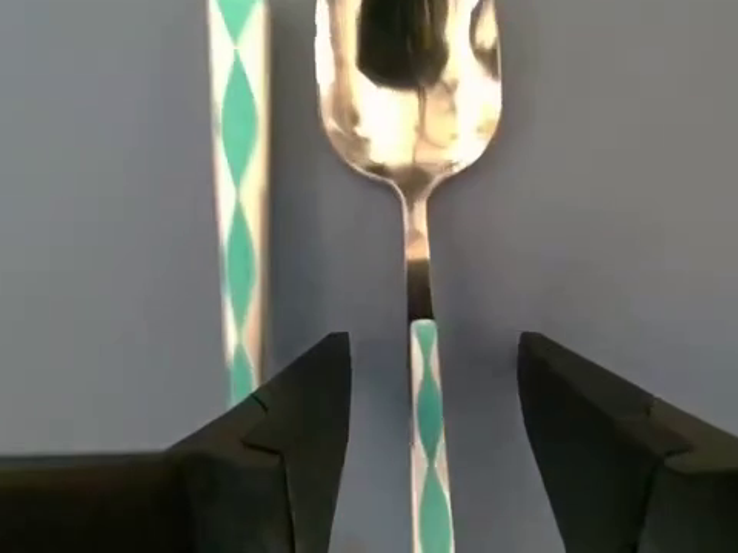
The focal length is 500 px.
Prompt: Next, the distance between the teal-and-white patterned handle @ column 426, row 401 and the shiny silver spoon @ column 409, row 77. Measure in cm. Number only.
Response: 7.0

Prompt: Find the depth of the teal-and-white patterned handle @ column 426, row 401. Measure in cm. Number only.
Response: 11.1

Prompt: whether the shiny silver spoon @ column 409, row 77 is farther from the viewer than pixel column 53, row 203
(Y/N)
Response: N

